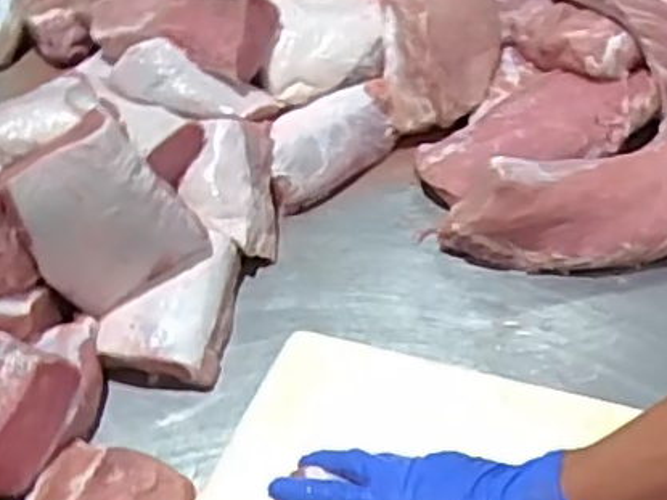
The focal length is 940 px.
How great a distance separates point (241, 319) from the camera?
0.800 m

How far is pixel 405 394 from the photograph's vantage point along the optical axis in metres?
0.696

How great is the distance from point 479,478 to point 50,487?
30.5 cm

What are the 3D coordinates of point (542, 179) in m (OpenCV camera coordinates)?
(0.176, -0.060, 0.783)

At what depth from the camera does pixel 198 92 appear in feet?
2.931

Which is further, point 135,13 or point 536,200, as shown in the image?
point 135,13

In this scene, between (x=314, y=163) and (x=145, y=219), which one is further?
(x=314, y=163)

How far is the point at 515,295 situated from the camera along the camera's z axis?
2.593ft

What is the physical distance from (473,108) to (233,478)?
46.5 centimetres

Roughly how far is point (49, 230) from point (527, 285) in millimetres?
393

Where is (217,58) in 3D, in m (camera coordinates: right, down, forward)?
(-0.109, -0.181, 0.885)

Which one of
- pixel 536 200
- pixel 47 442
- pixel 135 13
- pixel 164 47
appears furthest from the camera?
pixel 135 13

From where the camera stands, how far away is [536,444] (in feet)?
2.232

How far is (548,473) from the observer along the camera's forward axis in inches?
20.27

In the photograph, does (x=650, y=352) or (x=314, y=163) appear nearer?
(x=650, y=352)

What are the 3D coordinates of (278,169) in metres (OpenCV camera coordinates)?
(-0.051, -0.076, 0.884)

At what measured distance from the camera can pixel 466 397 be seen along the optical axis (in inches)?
27.10

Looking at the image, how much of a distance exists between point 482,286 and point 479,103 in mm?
237

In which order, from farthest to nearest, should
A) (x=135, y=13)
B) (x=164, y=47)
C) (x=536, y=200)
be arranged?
(x=135, y=13)
(x=164, y=47)
(x=536, y=200)

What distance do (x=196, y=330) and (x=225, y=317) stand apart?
0.036 meters

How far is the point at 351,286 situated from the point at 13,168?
0.957ft

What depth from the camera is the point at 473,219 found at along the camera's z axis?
791 mm

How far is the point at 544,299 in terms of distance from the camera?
0.783 metres
